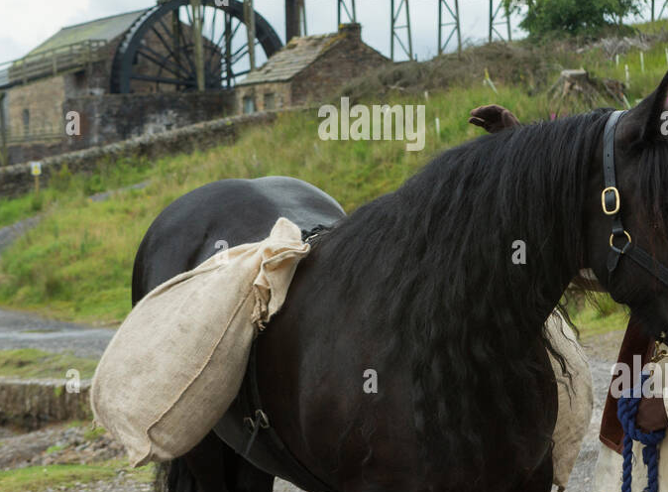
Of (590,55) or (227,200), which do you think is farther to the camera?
(590,55)

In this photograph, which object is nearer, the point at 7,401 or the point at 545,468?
the point at 545,468

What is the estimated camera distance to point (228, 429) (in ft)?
11.7

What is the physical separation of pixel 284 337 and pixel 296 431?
0.93 feet

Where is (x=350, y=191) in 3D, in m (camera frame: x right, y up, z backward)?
(0.26, 0.86, -16.42)

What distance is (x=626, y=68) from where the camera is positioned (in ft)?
54.8

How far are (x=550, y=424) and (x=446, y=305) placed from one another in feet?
1.46

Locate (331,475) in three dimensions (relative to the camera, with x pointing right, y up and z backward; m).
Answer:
(-0.01, -0.64, -2.95)

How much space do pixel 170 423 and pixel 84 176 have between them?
23644 millimetres

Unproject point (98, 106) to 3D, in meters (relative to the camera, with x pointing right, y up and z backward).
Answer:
(-8.04, 4.77, -35.31)

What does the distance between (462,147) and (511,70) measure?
17.6 metres

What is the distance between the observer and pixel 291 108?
26417 mm

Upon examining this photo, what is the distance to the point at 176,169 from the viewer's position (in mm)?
24334

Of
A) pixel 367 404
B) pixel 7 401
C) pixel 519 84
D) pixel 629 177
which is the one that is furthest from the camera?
pixel 519 84

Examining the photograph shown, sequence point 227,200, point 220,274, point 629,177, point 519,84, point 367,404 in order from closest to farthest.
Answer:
point 629,177, point 367,404, point 220,274, point 227,200, point 519,84

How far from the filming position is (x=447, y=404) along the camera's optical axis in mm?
2625

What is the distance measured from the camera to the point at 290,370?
3.11m

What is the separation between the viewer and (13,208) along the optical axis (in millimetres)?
25301

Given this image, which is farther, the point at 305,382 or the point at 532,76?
the point at 532,76

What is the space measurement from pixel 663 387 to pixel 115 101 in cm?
3430

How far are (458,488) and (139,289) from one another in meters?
2.28

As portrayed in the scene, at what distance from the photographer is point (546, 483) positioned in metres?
2.95

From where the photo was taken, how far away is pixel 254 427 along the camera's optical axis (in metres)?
3.35
